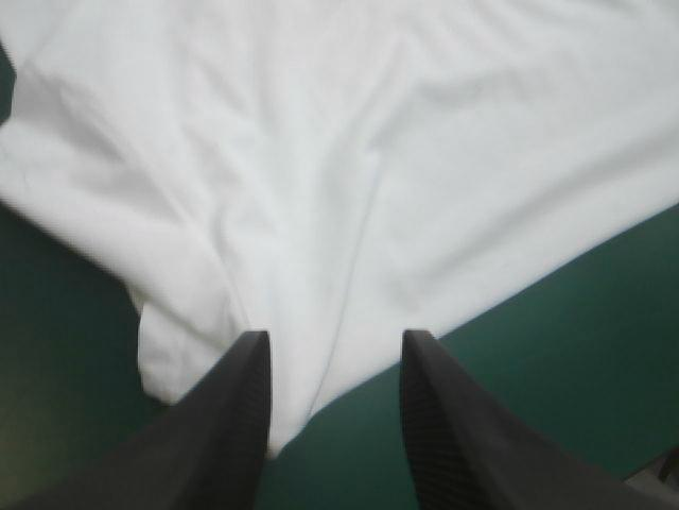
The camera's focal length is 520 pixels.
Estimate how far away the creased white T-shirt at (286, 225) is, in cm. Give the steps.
Actual size: about 36.2 cm
Endpoints: (41, 225), (630, 225)
Size in pixels = 630 - 41 = 589 px
Distance = focal length * actual size / size in pixels = 520 * 36.2 / 589 = 32.0 cm
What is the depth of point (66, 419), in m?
0.281
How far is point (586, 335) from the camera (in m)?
0.346
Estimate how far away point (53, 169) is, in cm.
27.9
